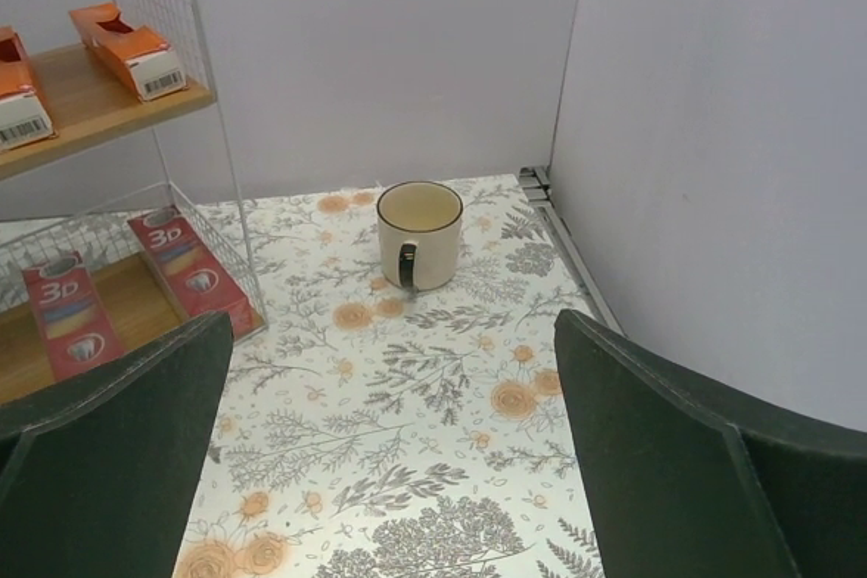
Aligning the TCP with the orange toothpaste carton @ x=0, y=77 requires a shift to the left.
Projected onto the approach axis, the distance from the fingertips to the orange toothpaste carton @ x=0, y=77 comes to 9.4in.
